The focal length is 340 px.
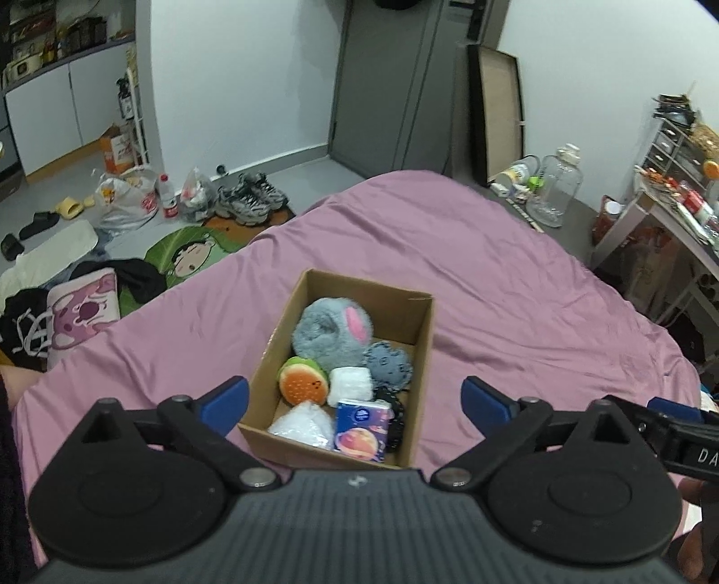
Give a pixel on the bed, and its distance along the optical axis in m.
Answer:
[517,288], 0.524 m

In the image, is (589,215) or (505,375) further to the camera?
(589,215)

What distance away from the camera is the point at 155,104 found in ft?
2.917

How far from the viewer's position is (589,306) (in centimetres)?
50.7

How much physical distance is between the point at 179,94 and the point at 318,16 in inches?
27.36

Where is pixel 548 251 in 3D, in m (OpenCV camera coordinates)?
(0.395, -0.098, 0.599)

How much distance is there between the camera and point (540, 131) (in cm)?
91.0

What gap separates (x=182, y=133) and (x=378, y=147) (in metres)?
0.880

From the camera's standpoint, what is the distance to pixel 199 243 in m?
1.117

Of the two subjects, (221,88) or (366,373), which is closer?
(366,373)

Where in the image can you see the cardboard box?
[420,342]

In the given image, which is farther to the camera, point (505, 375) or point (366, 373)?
point (505, 375)

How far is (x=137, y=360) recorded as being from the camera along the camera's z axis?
1.138 ft

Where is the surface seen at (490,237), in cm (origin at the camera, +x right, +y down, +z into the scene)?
(25.9, -12.0, 60.0)

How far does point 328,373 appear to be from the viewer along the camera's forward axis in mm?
344

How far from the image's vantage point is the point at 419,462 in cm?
31.5

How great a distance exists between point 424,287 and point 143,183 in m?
1.241

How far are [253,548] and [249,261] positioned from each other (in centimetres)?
47.6

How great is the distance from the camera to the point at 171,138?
3.382 feet
